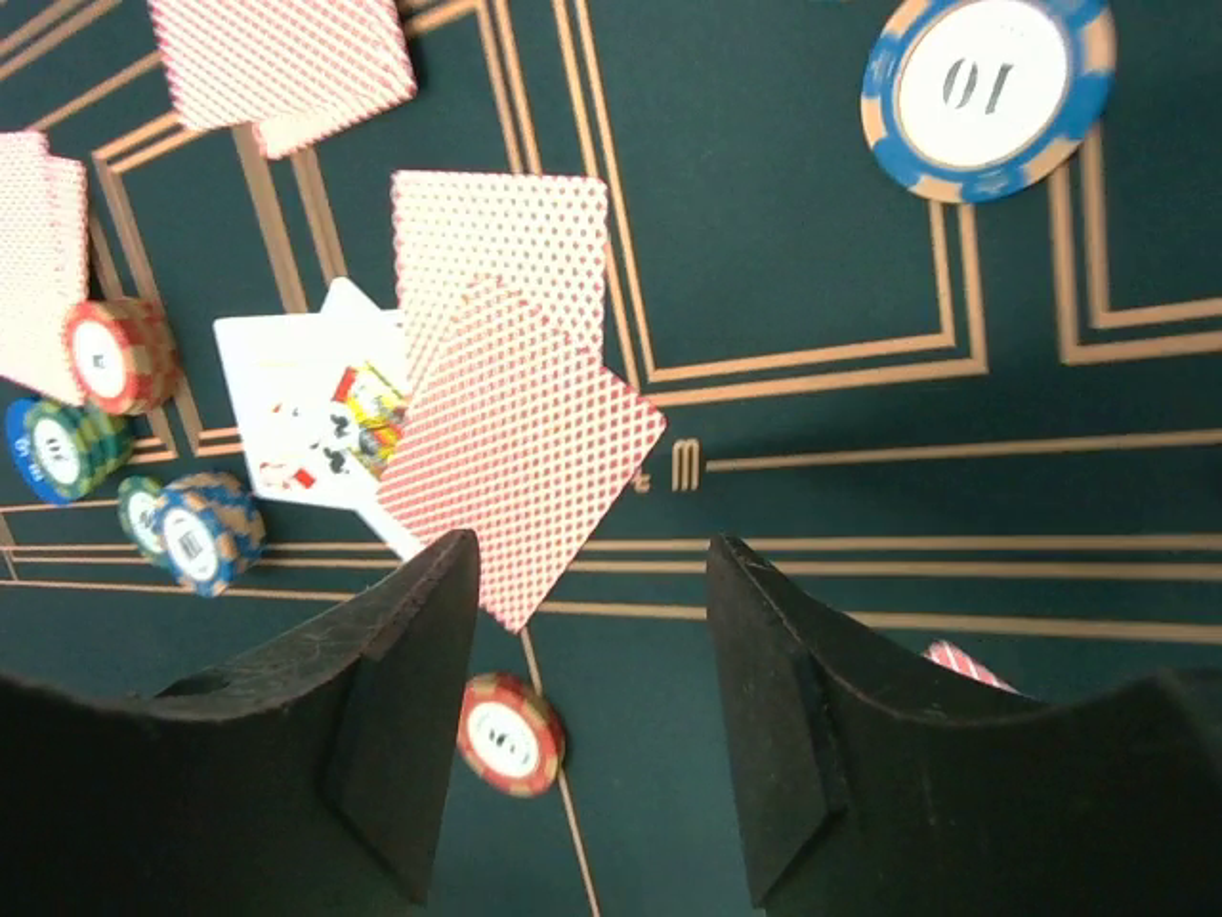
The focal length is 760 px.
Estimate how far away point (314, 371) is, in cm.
23.4
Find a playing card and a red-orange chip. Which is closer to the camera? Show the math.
Playing card: at (524, 440), depth ≈ 20.5 cm
Red-orange chip: at (510, 734), depth ≈ 23.3 cm
Depths: 20.5 < 23.3
Answer: playing card
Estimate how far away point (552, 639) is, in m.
0.222
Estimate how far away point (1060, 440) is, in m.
0.145
